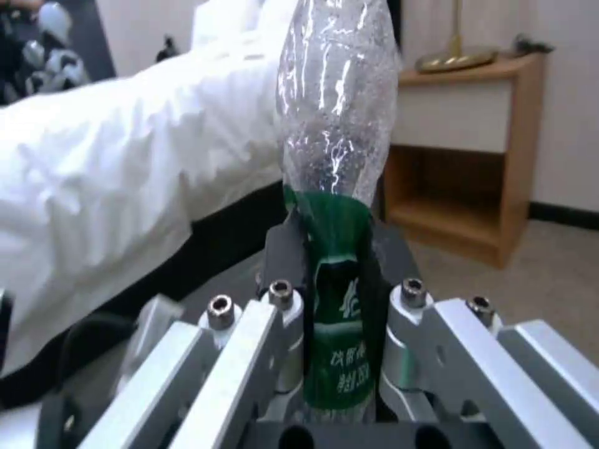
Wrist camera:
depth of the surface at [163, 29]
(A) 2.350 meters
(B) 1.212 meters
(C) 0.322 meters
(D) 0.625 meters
A

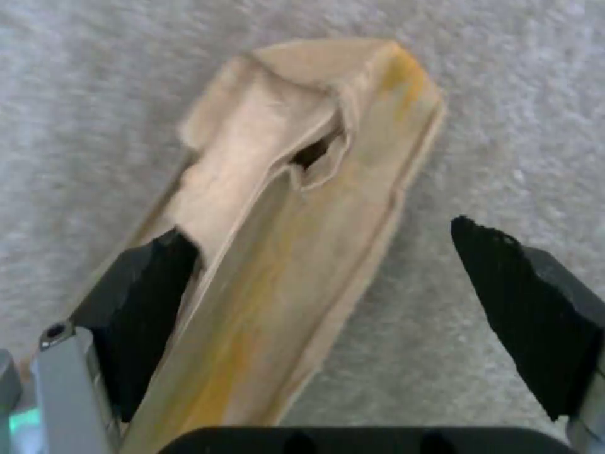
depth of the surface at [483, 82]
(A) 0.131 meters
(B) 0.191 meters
A

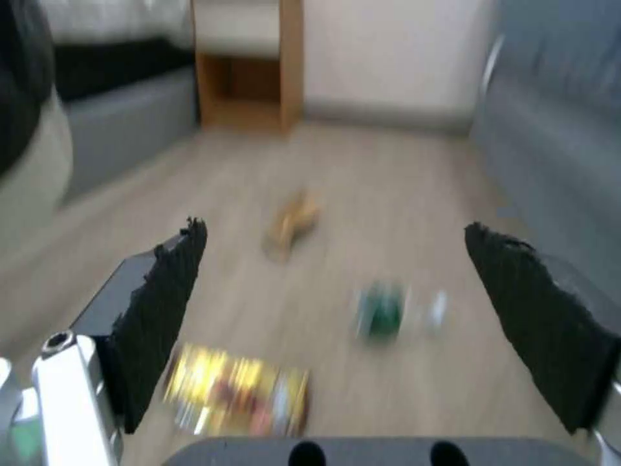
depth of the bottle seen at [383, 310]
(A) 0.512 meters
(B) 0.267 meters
A

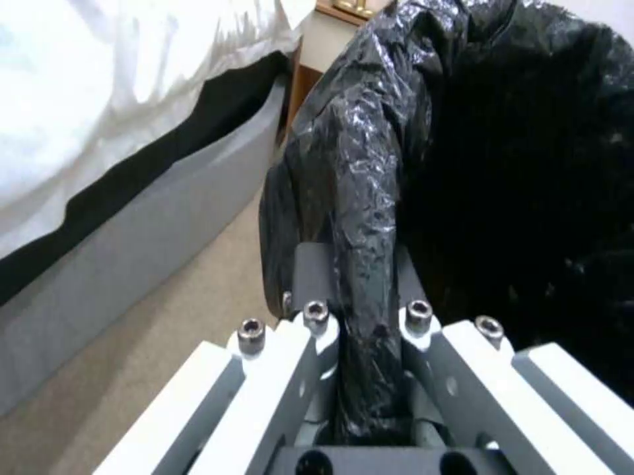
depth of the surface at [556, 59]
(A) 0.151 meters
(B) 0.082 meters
A

